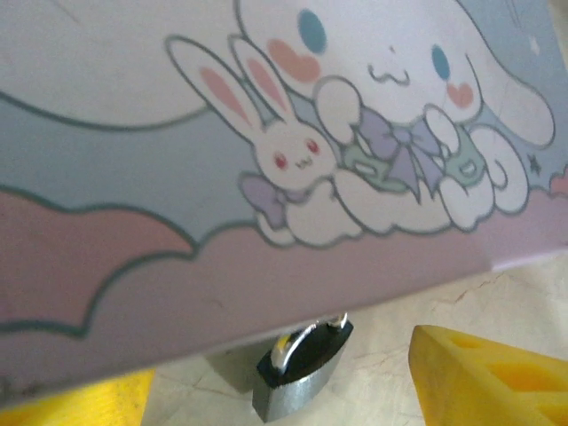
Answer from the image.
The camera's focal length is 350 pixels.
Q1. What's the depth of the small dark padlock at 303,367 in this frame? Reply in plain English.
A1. The distance from the camera to the small dark padlock at 303,367 comes out to 10.4 cm.

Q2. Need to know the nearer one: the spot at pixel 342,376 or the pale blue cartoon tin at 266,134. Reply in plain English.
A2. Looking at the spot at pixel 342,376 and the pale blue cartoon tin at 266,134, what sits nearer the lens is the pale blue cartoon tin at 266,134.

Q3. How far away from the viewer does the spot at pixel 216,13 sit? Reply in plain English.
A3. The camera is separated from the spot at pixel 216,13 by 4.8 cm.

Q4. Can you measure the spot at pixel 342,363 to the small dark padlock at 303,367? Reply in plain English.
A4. The straight-line distance between the spot at pixel 342,363 and the small dark padlock at 303,367 is 3.5 cm.

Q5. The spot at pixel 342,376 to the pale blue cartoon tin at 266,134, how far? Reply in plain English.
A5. The estimated distance from the pale blue cartoon tin at 266,134 to the spot at pixel 342,376 is 11.4 cm.

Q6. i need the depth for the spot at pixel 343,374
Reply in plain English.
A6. Along the camera's viewing axis, the spot at pixel 343,374 is 13.2 cm out.

